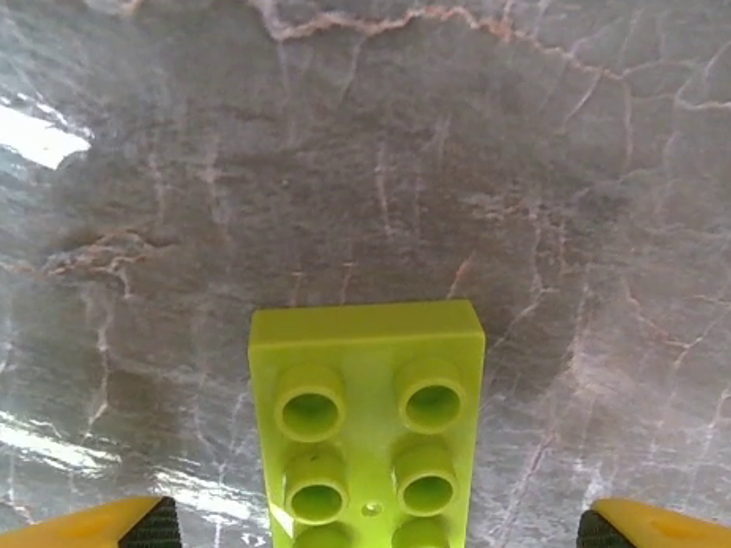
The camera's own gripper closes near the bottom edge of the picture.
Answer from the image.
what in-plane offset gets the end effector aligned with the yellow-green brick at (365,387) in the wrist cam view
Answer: left by 0.2cm, up by 2.4cm
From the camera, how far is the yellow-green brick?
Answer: 8.5cm
